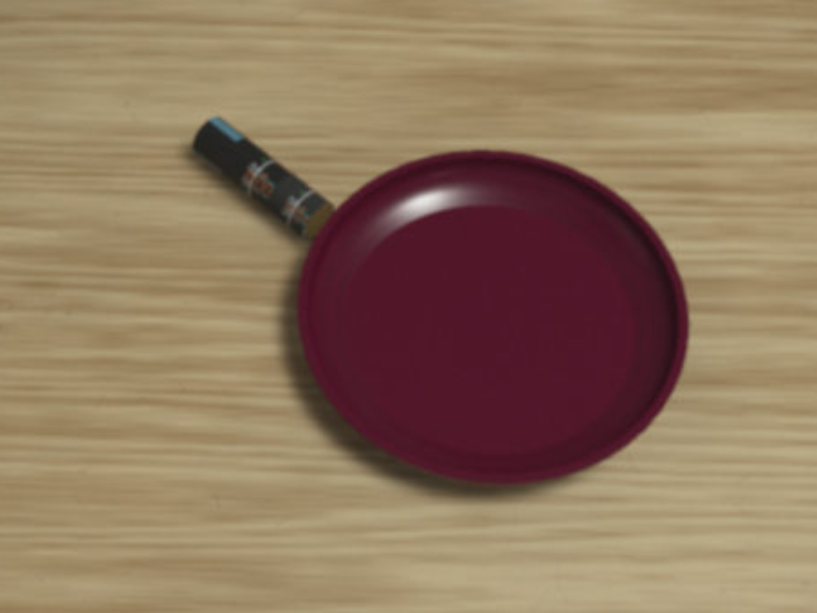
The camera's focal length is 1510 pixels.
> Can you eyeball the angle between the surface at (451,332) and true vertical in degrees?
around 90 deg
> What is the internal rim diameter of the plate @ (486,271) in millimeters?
around 144 mm
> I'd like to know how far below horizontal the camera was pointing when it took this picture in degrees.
around 58 deg
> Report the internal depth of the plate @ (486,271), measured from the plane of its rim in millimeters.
around 13 mm
